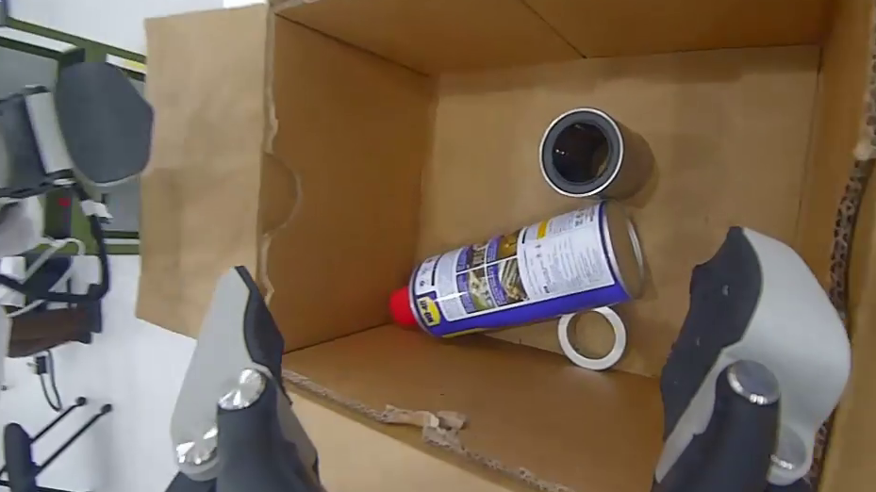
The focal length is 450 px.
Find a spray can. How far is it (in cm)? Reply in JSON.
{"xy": [580, 259], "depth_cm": 26.9}
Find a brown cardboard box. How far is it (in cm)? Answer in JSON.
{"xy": [748, 41], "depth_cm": 25.2}
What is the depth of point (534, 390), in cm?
27.6
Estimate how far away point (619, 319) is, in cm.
31.3
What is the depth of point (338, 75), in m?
0.320
